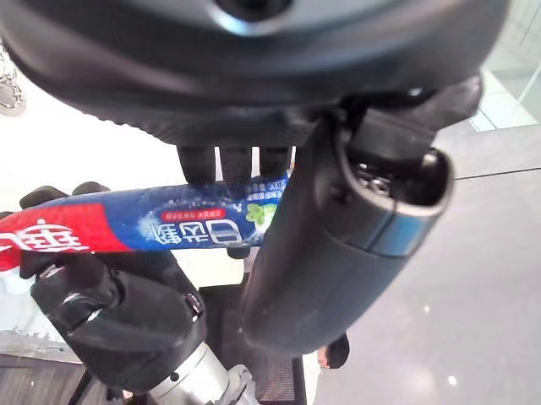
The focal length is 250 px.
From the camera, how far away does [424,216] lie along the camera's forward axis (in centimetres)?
5.0

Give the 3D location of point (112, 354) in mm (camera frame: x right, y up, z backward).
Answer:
(-111, -100, -178)

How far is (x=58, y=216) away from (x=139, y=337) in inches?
3.65

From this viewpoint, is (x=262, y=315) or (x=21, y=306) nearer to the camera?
(x=262, y=315)

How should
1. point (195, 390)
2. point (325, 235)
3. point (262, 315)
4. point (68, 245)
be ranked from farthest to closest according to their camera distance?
point (195, 390)
point (68, 245)
point (262, 315)
point (325, 235)

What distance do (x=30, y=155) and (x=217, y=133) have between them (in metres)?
0.515

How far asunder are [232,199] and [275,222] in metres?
0.050

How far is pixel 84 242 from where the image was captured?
143 millimetres

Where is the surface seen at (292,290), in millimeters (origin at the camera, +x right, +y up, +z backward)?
(6, -21, -69)

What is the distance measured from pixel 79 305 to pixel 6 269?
63 mm

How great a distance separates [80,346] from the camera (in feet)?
0.548

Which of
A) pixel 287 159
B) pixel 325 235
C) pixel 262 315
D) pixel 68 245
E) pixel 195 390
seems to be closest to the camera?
pixel 325 235

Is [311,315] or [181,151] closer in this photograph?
[311,315]

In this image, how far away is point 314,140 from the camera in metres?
0.059

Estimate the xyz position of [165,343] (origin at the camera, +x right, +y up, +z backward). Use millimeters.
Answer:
(-75, -94, -182)

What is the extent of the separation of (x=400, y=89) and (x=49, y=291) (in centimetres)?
21.0

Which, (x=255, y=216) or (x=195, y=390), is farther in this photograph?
(x=195, y=390)

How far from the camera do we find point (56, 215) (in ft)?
0.462

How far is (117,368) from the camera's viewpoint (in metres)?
0.183

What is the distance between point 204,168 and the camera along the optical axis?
12.1cm

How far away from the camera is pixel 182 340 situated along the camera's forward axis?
18.7 cm

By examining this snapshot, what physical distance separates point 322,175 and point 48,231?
16.6cm

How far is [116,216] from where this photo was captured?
132mm
